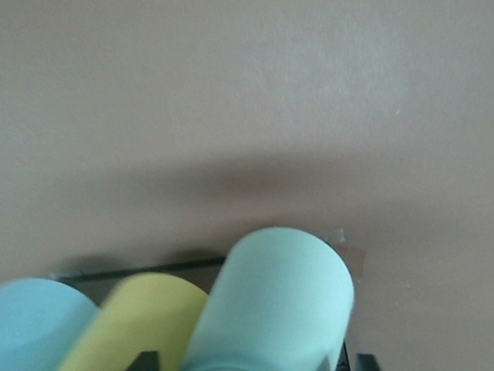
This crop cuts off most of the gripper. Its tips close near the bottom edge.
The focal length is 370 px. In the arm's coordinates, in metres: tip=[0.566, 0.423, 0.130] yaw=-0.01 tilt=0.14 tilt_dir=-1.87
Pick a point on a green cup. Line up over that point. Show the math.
Green cup: pixel (264, 355)
Where the gripper would land: (260, 365)
Error right in the image: about 0.003 m
Error up in the image: about 0.016 m
Image right, in the arm's axes = (cos(yaw), sin(yaw)) = (cos(-0.01), sin(-0.01)) = (1.000, -0.010)
Image up, in the arm's axes = (-sin(yaw), cos(yaw)) = (0.010, 1.000)
Move = error right * image right + error up * image up = 0.003 * (1.000, -0.010) + 0.016 * (0.010, 1.000) = (0.003, 0.016) m
New position = tip + move = (0.566, 0.423) + (0.003, 0.016) = (0.569, 0.439) m
Distance to move = sqrt(0.003^2 + 0.016^2) = 0.016 m
Lined up before moving (within 0.02 m)? 0.016 < 0.02, so yes
